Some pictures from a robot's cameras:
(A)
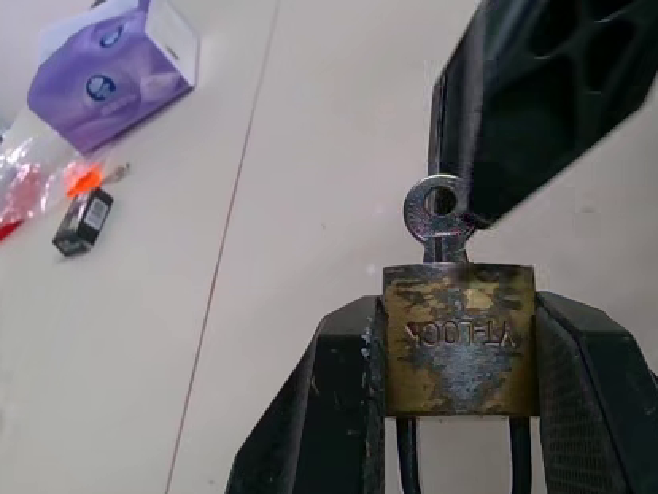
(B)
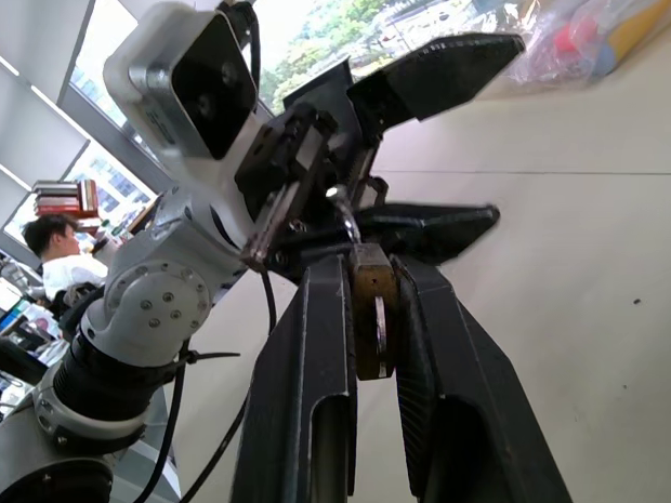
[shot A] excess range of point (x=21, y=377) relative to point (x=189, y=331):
75 millimetres.
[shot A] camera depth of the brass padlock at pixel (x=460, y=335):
92 millimetres.
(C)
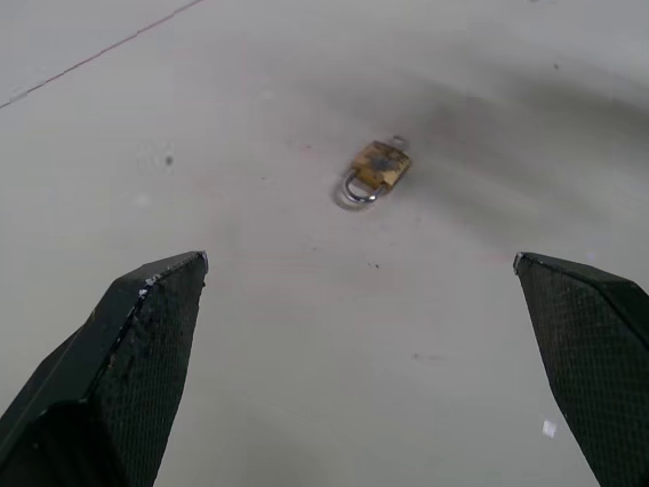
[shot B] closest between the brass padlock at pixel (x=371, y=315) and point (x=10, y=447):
The brass padlock at pixel (x=371, y=315).
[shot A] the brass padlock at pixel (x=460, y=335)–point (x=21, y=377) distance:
398 millimetres.
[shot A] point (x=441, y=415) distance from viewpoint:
88 millimetres.
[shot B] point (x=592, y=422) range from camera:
191 millimetres.
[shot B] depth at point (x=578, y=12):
372 millimetres.
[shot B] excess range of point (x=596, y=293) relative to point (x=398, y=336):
155 millimetres.
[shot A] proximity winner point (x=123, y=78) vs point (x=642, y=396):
Point (x=642, y=396).
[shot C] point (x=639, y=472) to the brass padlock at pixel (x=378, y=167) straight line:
175 millimetres.
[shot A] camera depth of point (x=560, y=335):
78 millimetres.
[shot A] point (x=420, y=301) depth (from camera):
95 millimetres.
